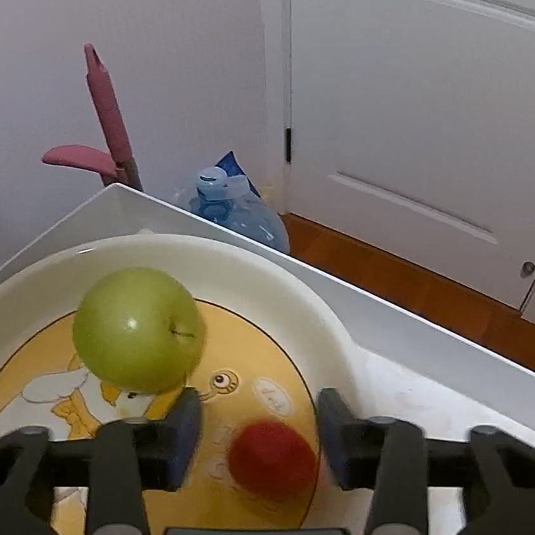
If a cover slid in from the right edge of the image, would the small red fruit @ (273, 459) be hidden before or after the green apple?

Before.

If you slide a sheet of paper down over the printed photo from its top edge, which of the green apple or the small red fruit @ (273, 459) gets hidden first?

The green apple.

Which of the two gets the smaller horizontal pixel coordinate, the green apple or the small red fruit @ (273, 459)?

The green apple.

